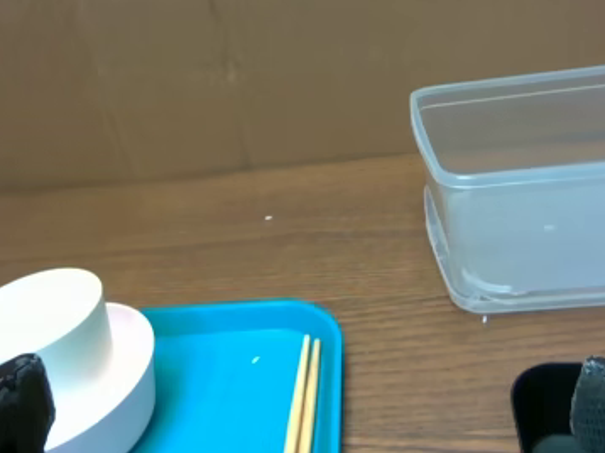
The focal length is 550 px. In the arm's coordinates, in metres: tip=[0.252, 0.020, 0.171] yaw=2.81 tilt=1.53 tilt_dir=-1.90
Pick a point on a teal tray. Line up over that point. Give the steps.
Teal tray: pixel (210, 447)
Going straight down, the gripper lands: below the picture
Gap right in the picture ≈ -0.085 m
Gap up in the picture ≈ 0.136 m
Picture right, in the arm's axes = (cos(yaw), sin(yaw)) = (cos(2.81), sin(2.81)) = (-0.946, 0.326)
Picture up, in the arm's axes = (-sin(yaw), cos(yaw)) = (-0.326, -0.946)
Move = gap right * picture right + gap up * picture up = -0.085 * (-0.946, 0.326) + 0.136 * (-0.326, -0.946) = (0.036, -0.156) m
Goal = tip + move = (0.252, 0.020) + (0.036, -0.156) = (0.288, -0.136) m
Length of the move = sqrt(0.036^2 + (-0.156)^2) = 0.160 m
Lined up to begin with (within 0.02 m)? 0.160 >= 0.02, so no
